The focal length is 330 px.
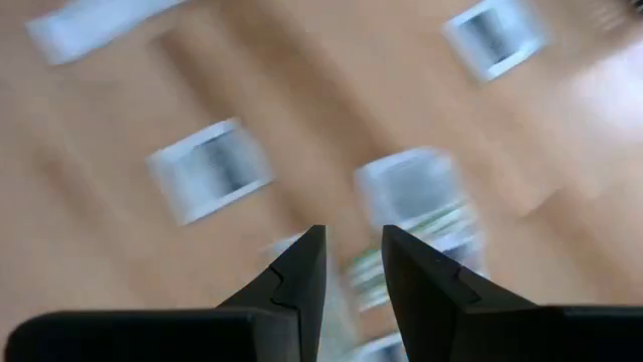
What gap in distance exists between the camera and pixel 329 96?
215mm

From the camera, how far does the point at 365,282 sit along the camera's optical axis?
0.205 m

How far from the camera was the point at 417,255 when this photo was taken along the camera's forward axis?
0.261 feet

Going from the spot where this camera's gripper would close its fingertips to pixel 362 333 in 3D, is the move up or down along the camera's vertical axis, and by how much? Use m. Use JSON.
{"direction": "down", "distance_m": 0.076}

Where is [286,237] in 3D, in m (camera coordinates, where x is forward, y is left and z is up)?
(0.204, 0.025, -0.035)

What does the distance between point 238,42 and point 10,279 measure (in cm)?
19.8

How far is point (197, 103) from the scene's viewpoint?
0.683ft

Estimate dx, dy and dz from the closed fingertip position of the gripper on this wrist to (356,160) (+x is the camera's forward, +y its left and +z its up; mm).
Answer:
(103, -8, 32)

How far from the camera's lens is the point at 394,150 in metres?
0.214

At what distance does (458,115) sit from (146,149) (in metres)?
0.205

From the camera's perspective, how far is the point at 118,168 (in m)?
0.201

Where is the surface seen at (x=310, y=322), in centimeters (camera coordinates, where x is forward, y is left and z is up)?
(7.1, 0.4, -3.1)

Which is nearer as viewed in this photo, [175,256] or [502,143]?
[175,256]

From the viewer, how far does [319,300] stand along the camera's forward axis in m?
0.084

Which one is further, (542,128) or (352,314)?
(542,128)

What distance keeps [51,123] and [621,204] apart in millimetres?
379

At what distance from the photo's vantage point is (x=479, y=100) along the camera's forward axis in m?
0.222

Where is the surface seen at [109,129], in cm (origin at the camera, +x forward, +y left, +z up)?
(20.2, 13.7, 3.3)

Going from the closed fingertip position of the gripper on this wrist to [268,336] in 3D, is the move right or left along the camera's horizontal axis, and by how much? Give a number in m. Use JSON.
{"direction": "left", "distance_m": 0.018}

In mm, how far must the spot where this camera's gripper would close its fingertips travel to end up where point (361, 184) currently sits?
103

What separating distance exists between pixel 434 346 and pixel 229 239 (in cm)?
15.8

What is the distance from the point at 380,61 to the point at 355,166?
7.4cm

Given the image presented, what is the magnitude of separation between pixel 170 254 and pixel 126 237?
1.14 inches

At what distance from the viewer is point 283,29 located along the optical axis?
217mm
